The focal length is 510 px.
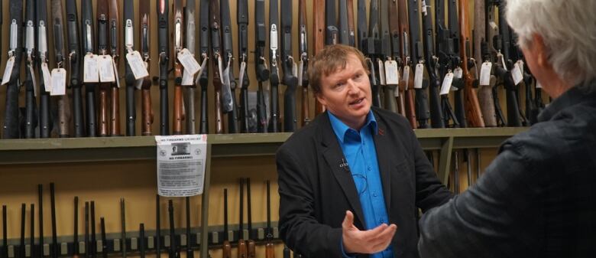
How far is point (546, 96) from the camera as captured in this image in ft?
13.2

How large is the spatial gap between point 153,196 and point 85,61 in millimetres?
941

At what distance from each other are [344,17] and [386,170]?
177cm

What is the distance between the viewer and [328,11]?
3293 millimetres

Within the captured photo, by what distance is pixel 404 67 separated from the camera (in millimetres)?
3361

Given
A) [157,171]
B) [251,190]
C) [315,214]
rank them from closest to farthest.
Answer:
[315,214], [157,171], [251,190]

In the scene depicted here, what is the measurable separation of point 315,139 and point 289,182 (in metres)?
0.19

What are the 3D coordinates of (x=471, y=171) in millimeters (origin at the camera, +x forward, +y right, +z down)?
(3863, 1315, 324)

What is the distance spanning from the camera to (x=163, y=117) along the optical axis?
2.89 meters

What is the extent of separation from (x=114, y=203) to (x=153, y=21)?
114cm

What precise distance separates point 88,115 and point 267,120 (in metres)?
0.99

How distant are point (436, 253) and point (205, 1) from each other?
2.48m

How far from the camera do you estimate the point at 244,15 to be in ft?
10.2

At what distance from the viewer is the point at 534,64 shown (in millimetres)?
875

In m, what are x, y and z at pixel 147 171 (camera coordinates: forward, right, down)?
(3.17, -0.94, 0.26)

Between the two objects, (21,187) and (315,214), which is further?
(21,187)

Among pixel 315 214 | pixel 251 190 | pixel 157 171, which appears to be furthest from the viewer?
pixel 251 190

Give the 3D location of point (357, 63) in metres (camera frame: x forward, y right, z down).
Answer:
(1.92, 0.23, -0.24)

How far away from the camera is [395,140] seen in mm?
1853

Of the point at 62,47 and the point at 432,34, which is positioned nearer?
the point at 62,47

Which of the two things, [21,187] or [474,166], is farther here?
[474,166]

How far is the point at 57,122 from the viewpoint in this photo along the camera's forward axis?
8.98 ft

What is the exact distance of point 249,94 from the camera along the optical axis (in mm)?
3029
